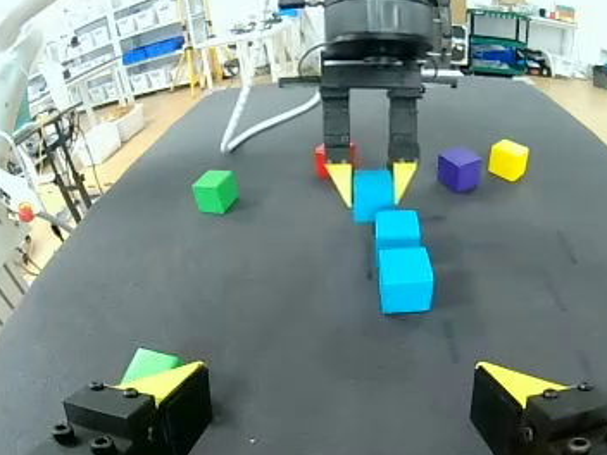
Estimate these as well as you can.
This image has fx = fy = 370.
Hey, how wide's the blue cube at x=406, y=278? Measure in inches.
roughly 1.3 in

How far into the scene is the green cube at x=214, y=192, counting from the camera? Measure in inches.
roughly 12.3 in

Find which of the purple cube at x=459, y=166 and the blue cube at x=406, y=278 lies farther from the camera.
the purple cube

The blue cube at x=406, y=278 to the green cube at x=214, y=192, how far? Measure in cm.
roughly 19.8 cm

